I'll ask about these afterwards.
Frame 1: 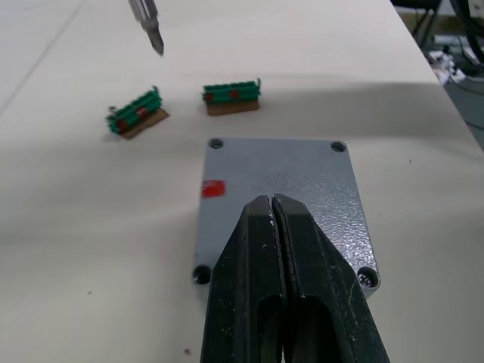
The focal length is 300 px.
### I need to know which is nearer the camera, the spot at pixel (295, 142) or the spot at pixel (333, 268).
Of the spot at pixel (295, 142) and the spot at pixel (333, 268), the camera is closer to the spot at pixel (333, 268).

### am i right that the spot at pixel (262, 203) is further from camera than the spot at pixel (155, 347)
No

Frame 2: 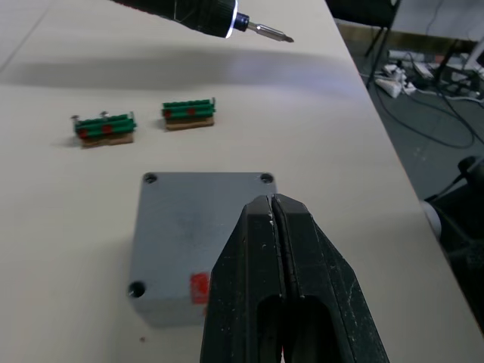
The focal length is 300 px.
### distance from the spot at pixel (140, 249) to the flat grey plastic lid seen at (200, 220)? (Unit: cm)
Going straight from the spot at pixel (140, 249) to the flat grey plastic lid seen at (200, 220) covers 3.0 cm.

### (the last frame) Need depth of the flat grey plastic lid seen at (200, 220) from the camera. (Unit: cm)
Seen from the camera, the flat grey plastic lid seen at (200, 220) lies at a depth of 14.3 cm.

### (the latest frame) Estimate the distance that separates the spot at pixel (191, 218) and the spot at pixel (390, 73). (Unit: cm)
The vector from the spot at pixel (191, 218) to the spot at pixel (390, 73) has a length of 149.7 cm.

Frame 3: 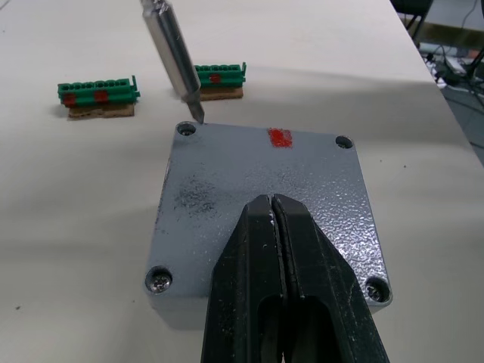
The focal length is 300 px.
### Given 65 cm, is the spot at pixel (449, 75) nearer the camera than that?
No

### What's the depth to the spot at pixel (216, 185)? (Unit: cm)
The camera is separated from the spot at pixel (216, 185) by 10.4 cm.

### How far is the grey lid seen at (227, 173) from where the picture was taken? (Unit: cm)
From where the picture was taken, the grey lid seen at (227, 173) is about 10.7 cm away.

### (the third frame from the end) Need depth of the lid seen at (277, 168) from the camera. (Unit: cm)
The distance from the camera to the lid seen at (277, 168) is 13.3 cm.

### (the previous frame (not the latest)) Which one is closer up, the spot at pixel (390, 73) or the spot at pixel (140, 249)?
Of the spot at pixel (390, 73) and the spot at pixel (140, 249), the shallower in depth is the spot at pixel (140, 249).

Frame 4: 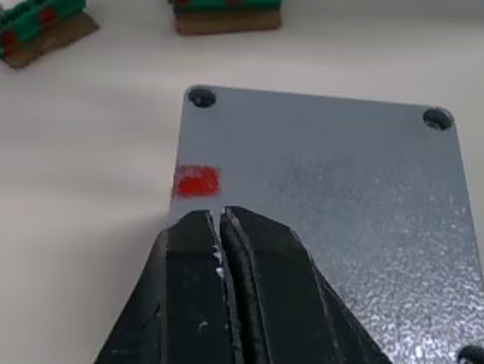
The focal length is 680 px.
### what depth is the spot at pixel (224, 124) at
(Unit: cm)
From the lens, the spot at pixel (224, 124) is about 16.7 cm away.

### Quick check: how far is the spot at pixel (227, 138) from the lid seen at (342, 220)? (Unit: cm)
The distance separating the spot at pixel (227, 138) and the lid seen at (342, 220) is roughly 3.4 cm.

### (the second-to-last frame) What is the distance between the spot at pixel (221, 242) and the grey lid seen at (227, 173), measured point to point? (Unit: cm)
The distance separating the spot at pixel (221, 242) and the grey lid seen at (227, 173) is roughly 2.8 cm.

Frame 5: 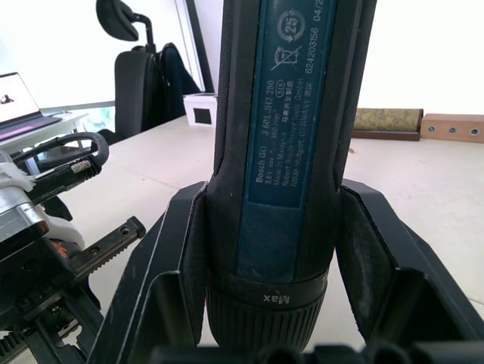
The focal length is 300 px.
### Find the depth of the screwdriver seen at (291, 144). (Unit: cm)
The screwdriver seen at (291, 144) lies at roughly 6.7 cm from the camera.

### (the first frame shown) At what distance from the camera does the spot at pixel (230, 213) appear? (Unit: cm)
From where the picture was taken, the spot at pixel (230, 213) is about 12.1 cm away.

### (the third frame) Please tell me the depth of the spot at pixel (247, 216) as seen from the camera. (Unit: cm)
The z-distance from the camera to the spot at pixel (247, 216) is 8.7 cm.

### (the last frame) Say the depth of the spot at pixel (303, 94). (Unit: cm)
The spot at pixel (303, 94) has a depth from the camera of 6.4 cm.

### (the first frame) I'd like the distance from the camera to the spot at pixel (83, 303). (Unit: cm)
The spot at pixel (83, 303) appears at a camera distance of 14.1 cm.

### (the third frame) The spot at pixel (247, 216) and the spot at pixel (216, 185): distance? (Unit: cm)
The distance of the spot at pixel (247, 216) from the spot at pixel (216, 185) is about 2.2 cm.

